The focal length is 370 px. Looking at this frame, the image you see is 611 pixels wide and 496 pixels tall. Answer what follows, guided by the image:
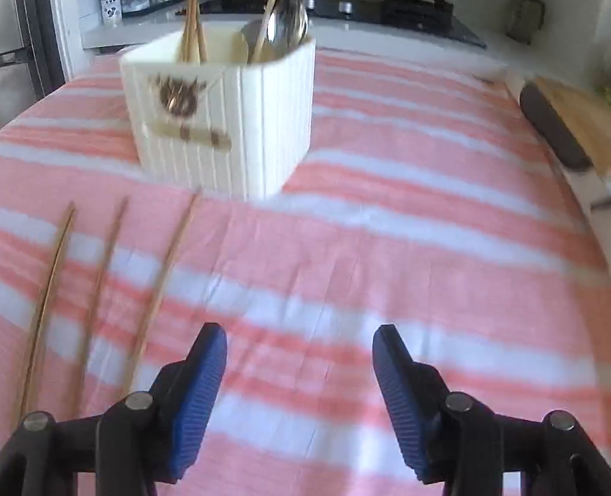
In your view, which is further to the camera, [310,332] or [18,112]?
[18,112]

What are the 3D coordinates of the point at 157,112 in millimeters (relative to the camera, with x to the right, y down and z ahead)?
(-129, -117, 282)

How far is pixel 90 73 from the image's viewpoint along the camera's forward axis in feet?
1.894

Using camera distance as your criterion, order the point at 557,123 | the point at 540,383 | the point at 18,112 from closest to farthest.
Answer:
1. the point at 540,383
2. the point at 557,123
3. the point at 18,112

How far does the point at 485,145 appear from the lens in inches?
16.47

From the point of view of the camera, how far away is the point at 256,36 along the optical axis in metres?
0.317

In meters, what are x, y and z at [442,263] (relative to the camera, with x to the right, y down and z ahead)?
(0.110, 0.013, 0.278)

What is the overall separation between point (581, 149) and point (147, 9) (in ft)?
3.469

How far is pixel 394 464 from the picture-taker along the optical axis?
0.172m

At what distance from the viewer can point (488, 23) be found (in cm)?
94.8

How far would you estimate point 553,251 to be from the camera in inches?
11.50

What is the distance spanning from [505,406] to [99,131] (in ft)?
1.687

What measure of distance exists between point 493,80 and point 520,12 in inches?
20.41

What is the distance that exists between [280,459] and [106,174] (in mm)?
324

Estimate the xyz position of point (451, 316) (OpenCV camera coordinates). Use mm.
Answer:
(105, 50, 243)

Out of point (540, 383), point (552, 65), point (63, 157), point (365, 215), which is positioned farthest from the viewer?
point (552, 65)

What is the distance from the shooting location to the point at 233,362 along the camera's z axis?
0.215m

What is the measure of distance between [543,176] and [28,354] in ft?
1.836

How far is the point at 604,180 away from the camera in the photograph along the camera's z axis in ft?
0.936

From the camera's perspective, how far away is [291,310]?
0.244 meters

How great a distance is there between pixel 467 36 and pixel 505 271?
697 millimetres

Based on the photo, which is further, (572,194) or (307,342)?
(572,194)

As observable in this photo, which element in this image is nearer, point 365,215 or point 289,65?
point 289,65
